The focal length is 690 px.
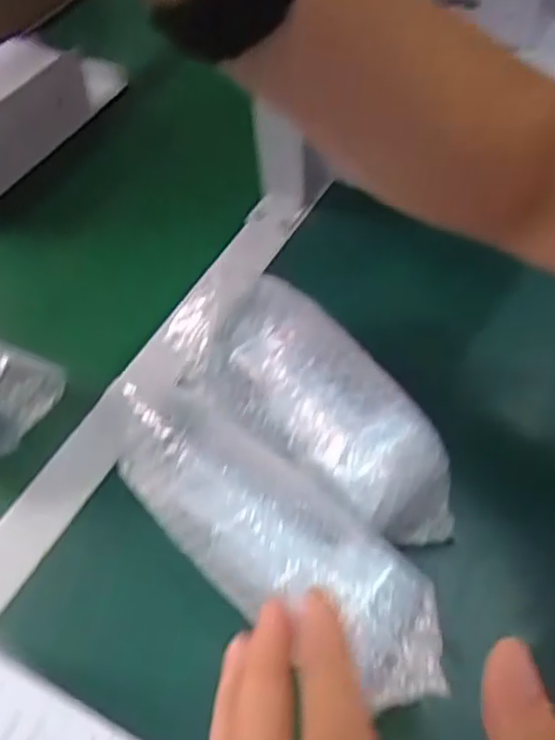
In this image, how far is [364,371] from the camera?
1.286ft

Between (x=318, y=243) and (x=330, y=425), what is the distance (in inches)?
8.99

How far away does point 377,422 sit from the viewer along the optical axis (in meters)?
0.364

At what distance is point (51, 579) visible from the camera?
1.282 ft

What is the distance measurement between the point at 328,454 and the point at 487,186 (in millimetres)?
156

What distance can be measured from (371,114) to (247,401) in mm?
187

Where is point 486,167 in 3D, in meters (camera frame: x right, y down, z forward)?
(0.098, -0.095, 0.324)

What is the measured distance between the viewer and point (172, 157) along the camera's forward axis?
29.84 inches

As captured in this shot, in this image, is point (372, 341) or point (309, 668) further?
point (372, 341)

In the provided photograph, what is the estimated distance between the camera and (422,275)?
527 millimetres

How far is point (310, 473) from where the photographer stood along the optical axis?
37.1 centimetres

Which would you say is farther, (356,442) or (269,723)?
(356,442)

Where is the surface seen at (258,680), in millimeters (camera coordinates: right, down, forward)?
(-5, 89, 194)

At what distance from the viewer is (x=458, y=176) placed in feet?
1.086

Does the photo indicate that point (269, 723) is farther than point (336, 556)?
No

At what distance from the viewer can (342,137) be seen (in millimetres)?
314

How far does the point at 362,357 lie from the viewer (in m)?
0.404

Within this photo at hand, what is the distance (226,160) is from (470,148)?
49.3cm

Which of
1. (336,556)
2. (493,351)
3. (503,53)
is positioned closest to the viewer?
(503,53)

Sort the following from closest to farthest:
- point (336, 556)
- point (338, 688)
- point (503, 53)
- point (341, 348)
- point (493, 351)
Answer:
1. point (338, 688)
2. point (503, 53)
3. point (336, 556)
4. point (341, 348)
5. point (493, 351)

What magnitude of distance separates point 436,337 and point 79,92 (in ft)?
1.285

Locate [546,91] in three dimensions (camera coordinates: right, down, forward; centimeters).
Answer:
(11.5, -11.9, 29.7)

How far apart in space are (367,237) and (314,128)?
234 millimetres
